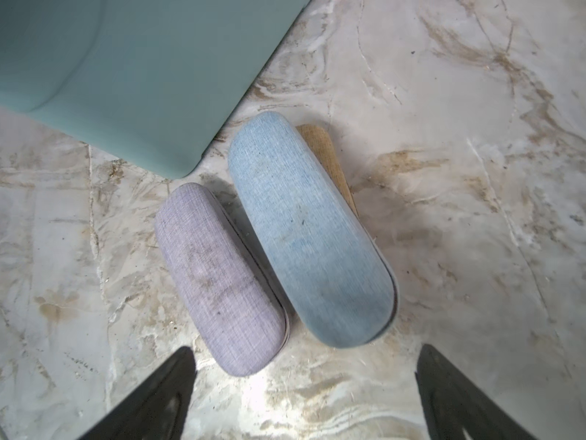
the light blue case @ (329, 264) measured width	6 cm.
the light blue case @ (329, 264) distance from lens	14 cm.
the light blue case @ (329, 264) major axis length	16 cm.
